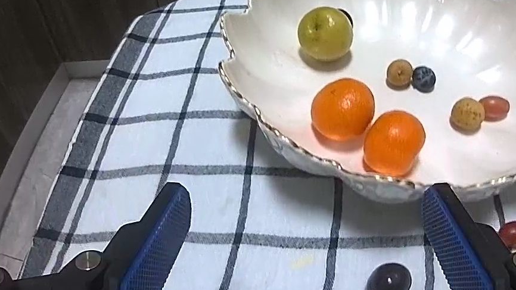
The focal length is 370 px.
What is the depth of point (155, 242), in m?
0.082
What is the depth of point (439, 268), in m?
0.200
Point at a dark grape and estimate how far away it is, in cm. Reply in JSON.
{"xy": [387, 286], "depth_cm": 17.6}
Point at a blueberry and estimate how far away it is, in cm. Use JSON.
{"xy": [423, 78], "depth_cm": 29.6}
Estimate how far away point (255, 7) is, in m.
0.308
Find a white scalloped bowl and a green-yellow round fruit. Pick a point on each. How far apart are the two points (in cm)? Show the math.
White scalloped bowl: pixel (507, 67), depth ≈ 30.2 cm
Green-yellow round fruit: pixel (325, 33), depth ≈ 29.9 cm
Offset in the image plane ≈ 17.2 cm
Depth offset = 30.2 - 29.9 = 0.3 cm
Total distance = √(offset in the image plane² + depth offset²) = √(17.2² + 0.3²) = 17.2 cm
